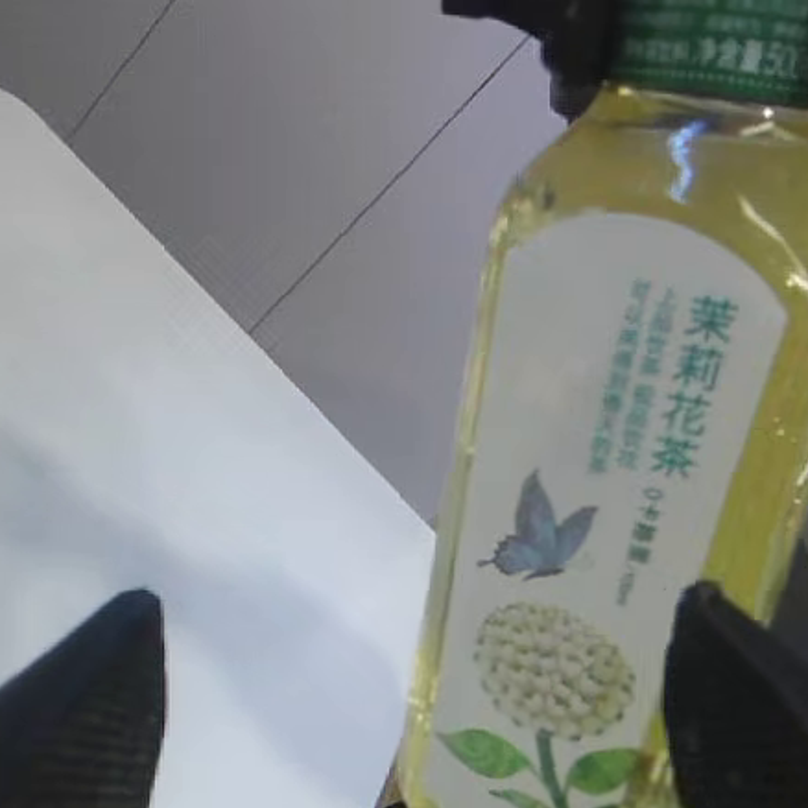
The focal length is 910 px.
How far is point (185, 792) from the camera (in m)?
0.439
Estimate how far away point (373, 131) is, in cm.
100.2
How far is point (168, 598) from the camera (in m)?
0.519
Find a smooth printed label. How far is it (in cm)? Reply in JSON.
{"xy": [596, 554], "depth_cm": 13.8}
